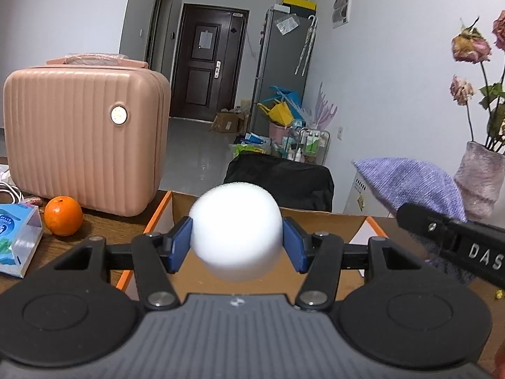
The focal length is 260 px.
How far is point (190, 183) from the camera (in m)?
2.376
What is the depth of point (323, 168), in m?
1.140
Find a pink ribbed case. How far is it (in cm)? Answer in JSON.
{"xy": [64, 142], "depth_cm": 33.5}
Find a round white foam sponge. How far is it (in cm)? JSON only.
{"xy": [237, 230], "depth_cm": 12.6}
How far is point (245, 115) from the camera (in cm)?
418.5
